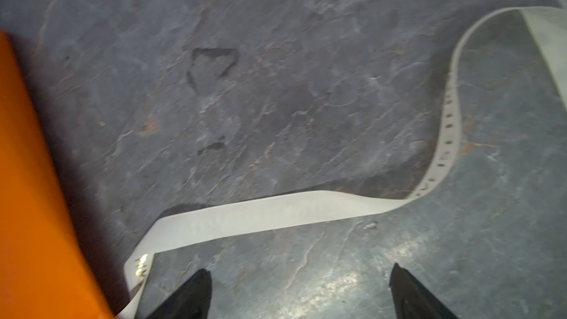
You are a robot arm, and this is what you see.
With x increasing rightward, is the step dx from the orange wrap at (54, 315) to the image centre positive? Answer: yes
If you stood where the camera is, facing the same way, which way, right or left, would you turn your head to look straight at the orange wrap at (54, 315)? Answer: left
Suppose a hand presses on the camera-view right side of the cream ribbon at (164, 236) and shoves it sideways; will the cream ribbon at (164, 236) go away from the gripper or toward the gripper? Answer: away from the gripper
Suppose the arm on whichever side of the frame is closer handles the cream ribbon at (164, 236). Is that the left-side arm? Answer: yes
